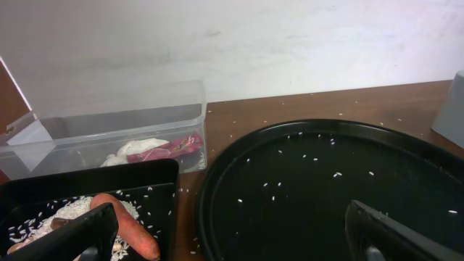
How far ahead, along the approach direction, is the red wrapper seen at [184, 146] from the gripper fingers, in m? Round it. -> around 0.23 m
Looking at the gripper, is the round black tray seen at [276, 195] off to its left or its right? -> right
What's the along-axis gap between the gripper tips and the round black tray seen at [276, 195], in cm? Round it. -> around 18 cm
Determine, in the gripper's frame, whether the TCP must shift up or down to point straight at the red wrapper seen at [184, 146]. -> down
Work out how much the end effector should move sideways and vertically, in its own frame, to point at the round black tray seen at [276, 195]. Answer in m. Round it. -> right 0.06 m, then down 0.15 m
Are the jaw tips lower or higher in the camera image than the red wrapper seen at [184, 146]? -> lower
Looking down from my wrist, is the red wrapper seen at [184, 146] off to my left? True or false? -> true
